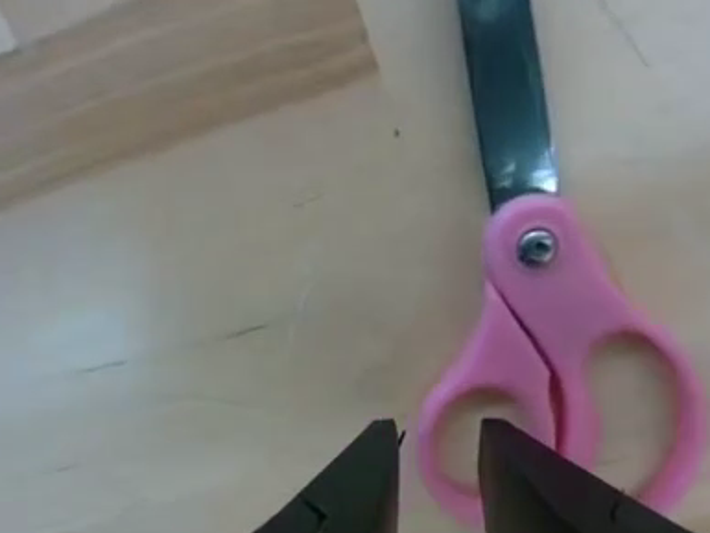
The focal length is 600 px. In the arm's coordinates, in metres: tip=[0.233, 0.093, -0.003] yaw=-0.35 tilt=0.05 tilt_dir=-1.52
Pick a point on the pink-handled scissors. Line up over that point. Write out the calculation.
Pink-handled scissors: pixel (559, 310)
Where the gripper would land: (436, 413)
Error right in the image: about 0.022 m
Error up in the image: about 0.023 m
Image right, in the arm's axes = (cos(yaw), sin(yaw)) = (cos(-0.35), sin(-0.35)) = (0.939, -0.343)
Image up, in the arm's axes = (-sin(yaw), cos(yaw)) = (0.343, 0.939)
Move = error right * image right + error up * image up = 0.022 * (0.939, -0.343) + 0.023 * (0.343, 0.939) = (0.029, 0.014) m
Goal = tip + move = (0.233, 0.093) + (0.029, 0.014) = (0.262, 0.107) m
Length of the move = sqrt(0.029^2 + 0.014^2) = 0.032 m
Already lined up (within 0.02 m)? 0.032 >= 0.02, so no
